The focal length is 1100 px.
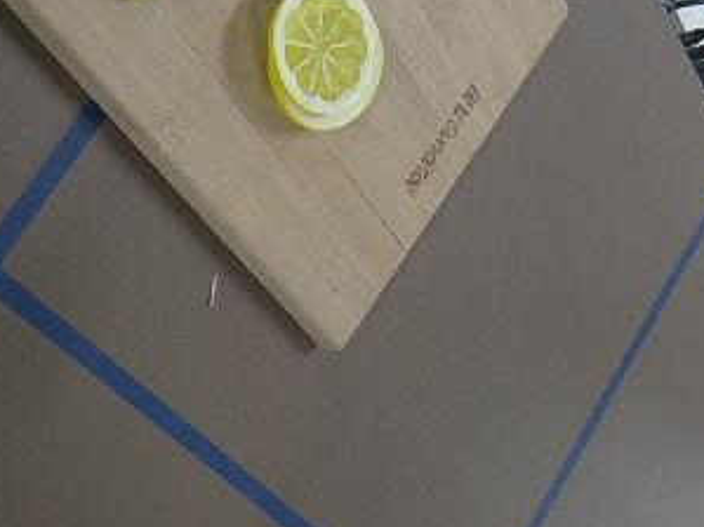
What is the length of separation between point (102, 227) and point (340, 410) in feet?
0.554

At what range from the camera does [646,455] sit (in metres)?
0.758

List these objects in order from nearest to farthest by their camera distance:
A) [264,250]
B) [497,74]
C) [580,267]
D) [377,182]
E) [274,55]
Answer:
1. [274,55]
2. [264,250]
3. [377,182]
4. [497,74]
5. [580,267]

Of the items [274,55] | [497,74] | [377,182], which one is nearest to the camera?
[274,55]

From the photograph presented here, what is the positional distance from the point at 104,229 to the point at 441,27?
205mm

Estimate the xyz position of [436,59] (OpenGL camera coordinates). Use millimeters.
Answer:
(41, 100, -556)

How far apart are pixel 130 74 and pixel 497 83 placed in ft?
0.734

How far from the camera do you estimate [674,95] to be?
727 mm

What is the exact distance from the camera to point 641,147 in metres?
0.710

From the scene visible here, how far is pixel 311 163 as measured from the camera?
508mm

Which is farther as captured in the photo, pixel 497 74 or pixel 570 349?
pixel 570 349

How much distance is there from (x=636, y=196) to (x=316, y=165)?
0.924ft

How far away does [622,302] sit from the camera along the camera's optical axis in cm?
71.6

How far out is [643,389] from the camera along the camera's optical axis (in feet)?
2.445

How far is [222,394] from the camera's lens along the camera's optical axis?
1.660 feet

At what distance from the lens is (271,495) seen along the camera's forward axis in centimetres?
53.3

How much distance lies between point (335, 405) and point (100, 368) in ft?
0.460

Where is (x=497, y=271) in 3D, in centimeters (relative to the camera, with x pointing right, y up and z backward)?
(8.3, -0.5, -63.0)

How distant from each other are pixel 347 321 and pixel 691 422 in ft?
1.193

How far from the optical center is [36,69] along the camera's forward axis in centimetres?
43.0

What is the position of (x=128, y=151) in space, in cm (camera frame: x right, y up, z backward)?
(-9.4, 4.7, -46.1)

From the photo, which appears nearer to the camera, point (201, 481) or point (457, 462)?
point (201, 481)

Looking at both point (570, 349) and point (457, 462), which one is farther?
point (570, 349)
